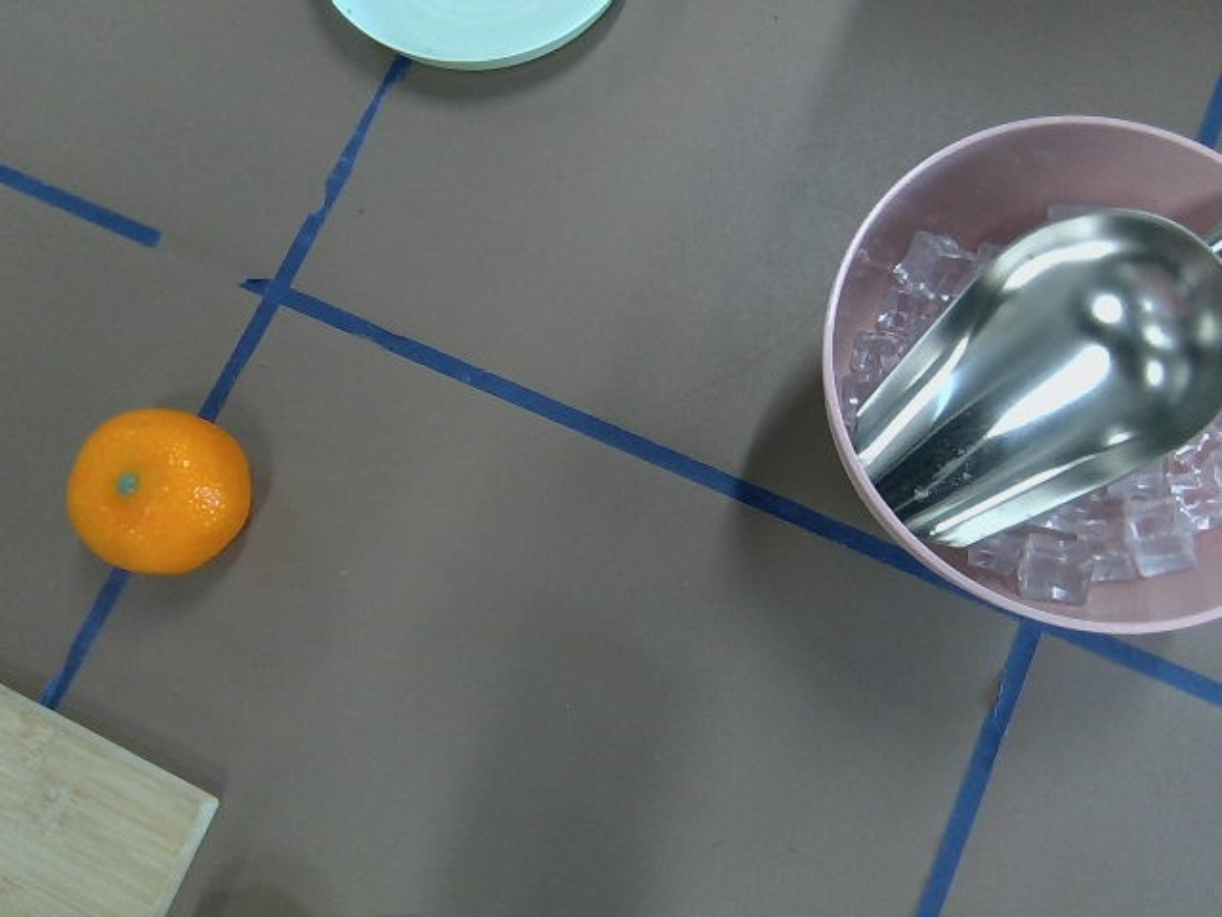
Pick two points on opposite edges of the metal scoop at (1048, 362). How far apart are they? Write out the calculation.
Real span ≈ 9.7 cm
Endpoints: (997, 259), (1109, 482)
Apparent span = √((1109 − 997)² + (482 − 259)²) = 250 px
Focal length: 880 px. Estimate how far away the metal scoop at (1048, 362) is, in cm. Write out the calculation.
Depth = focal length × real span ÷ apparent span = 880 × 9.7 ÷ 250 = 34.1 cm
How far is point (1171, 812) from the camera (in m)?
0.389
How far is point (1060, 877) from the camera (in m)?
0.386
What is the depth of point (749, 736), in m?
0.405
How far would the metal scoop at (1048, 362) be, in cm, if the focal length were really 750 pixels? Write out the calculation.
Depth = focal length × real span ÷ apparent span = 750 × 9.7 ÷ 250 = 29.1 cm
